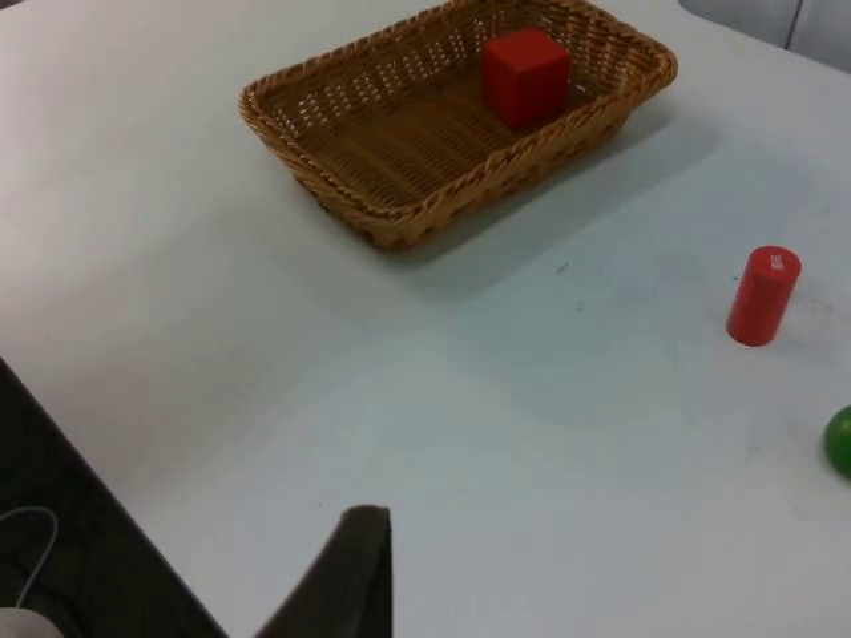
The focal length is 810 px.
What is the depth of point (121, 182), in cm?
64.4
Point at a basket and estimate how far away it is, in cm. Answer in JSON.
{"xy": [379, 122], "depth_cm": 66.5}
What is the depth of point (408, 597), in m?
0.407
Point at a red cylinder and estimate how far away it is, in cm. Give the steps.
Location: (773, 271)
Opposite edges: (743, 343), (781, 247)
Apparent span = sqrt((781 - 743)^2 + (343 - 247)^2) = 103 px
Physical span: about 6.5 cm
Distance = focal length * physical span / apparent span = 810 * 6.5 / 103 = 51.1 cm
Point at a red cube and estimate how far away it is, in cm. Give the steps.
Location: (524, 65)
Opposite edges: (525, 29), (529, 124)
Apparent span = sqrt((529 - 525)^2 + (124 - 29)^2) = 95 px
Physical span: about 7.3 cm
Distance = focal length * physical span / apparent span = 810 * 7.3 / 95 = 62.2 cm
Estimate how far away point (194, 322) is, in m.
0.540
